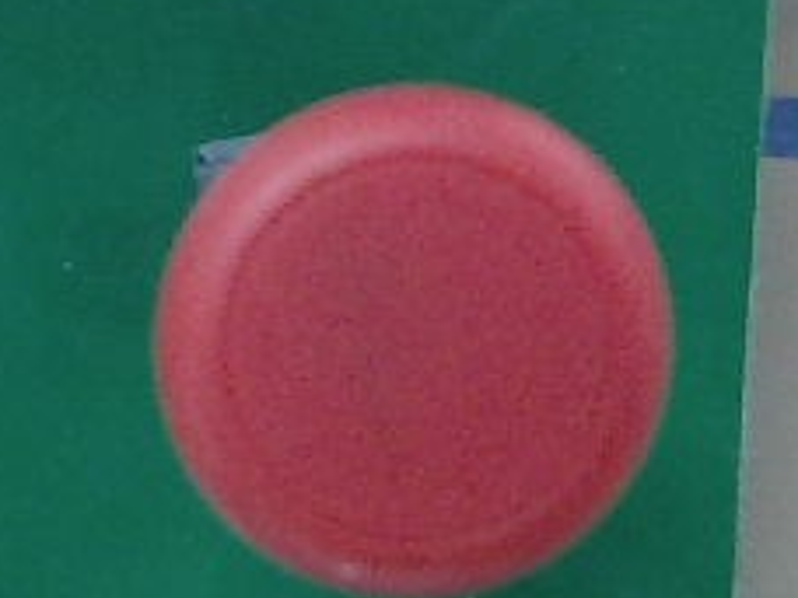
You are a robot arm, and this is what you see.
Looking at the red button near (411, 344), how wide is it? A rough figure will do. approx. 0.05 meters
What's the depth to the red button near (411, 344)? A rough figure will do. approx. 0.15 meters
